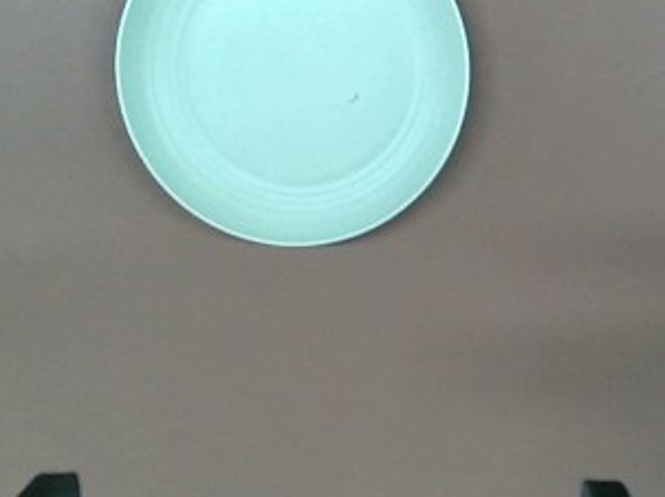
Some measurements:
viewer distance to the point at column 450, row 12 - 529 mm
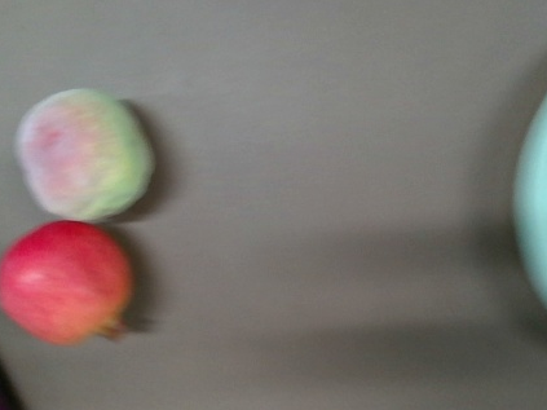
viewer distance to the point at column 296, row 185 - 334 mm
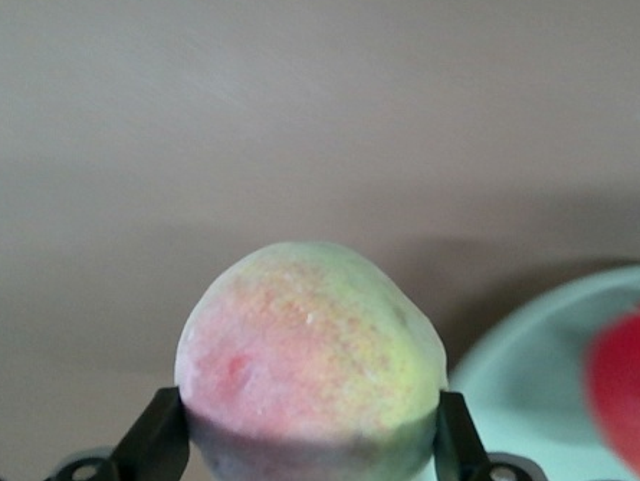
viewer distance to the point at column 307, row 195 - 282 mm
